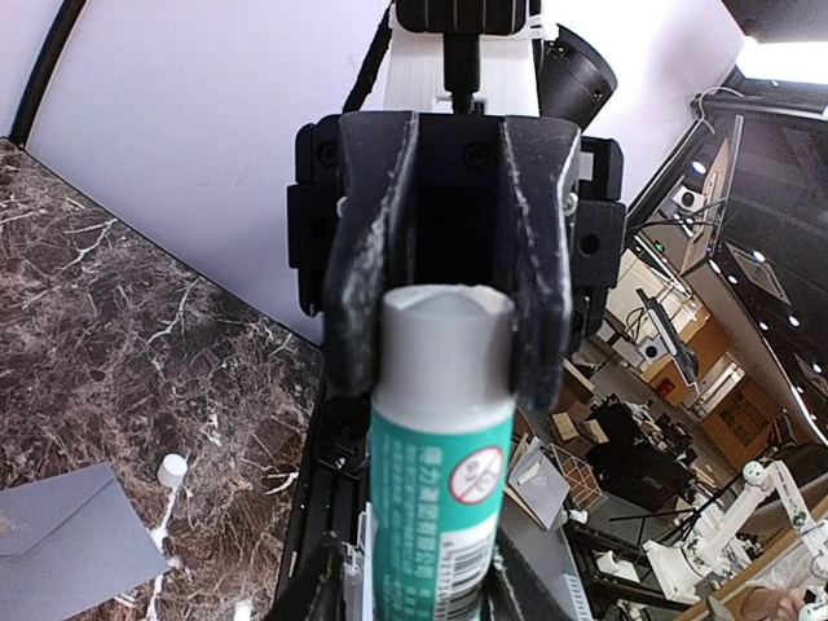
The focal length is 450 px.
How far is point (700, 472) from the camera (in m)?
3.646
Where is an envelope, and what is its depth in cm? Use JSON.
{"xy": [75, 544], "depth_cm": 23.7}
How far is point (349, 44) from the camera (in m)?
0.570
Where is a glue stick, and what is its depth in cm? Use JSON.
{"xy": [444, 400], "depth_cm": 5.7}
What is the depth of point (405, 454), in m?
0.060
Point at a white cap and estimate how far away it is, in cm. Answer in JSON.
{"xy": [174, 466], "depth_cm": 34.0}
